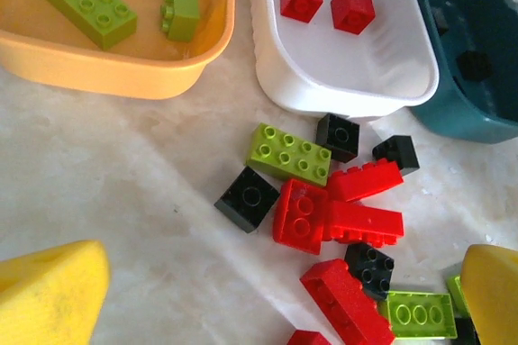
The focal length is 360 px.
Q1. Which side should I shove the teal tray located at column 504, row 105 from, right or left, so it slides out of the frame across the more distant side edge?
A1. right

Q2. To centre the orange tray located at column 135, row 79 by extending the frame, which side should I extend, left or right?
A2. left

